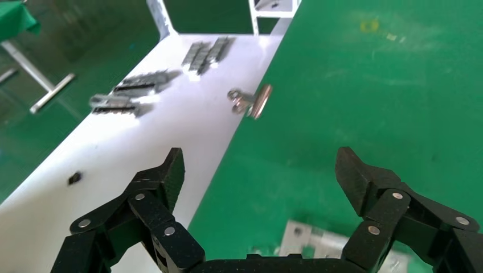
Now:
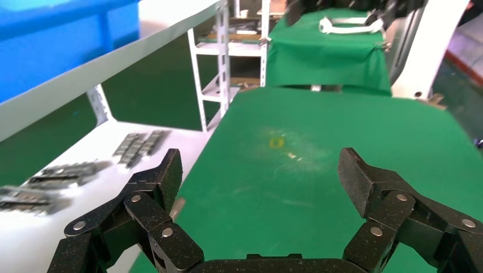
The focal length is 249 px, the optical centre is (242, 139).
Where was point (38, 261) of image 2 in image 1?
[138, 153]
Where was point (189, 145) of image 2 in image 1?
[259, 49]
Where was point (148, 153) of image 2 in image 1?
[217, 59]
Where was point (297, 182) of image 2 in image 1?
[403, 62]
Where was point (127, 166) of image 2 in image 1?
[198, 73]
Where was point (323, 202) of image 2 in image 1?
[441, 80]
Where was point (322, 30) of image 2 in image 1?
out of view
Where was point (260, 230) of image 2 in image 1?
[365, 110]
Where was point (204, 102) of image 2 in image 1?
[258, 18]
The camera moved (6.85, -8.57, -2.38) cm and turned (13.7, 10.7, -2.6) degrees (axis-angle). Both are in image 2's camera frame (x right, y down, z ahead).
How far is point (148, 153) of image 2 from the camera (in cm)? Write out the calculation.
Same point in image 1: (217, 59)
Lens distortion: small
With the camera's turn undone = (217, 59) rotated by (-13.7, -10.7, 2.6) degrees = (173, 118)
Parallax in y = 118 − 153 = -35 px
Pixels from centre = 118 − 139 = -21 px
Depth = (focal length × move down − pixels from centre × move ahead) ÷ parallax = (249 × (-8.57) − (-21) × (-2.38)) ÷ (-35) = (-2133.93 − 49.98) ÷ (-35) = -2183.91 ÷ (-35) = 62.4 cm
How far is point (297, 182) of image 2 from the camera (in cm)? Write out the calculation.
Same point in image 1: (403, 62)
Lens distortion: small
With the camera's turn undone = (403, 62) rotated by (-13.7, -10.7, 2.6) degrees = (341, 133)
Parallax in y = 133 − 182 = -49 px
Pixels from centre = 133 − 139 = -6 px
Depth = (focal length × move down − pixels from centre × move ahead) ÷ parallax = (249 × (-8.57) − (-6) × (-2.38)) ÷ (-49) = (-2133.93 − 14.28) ÷ (-49) = -2148.21 ÷ (-49) = 43.8 cm
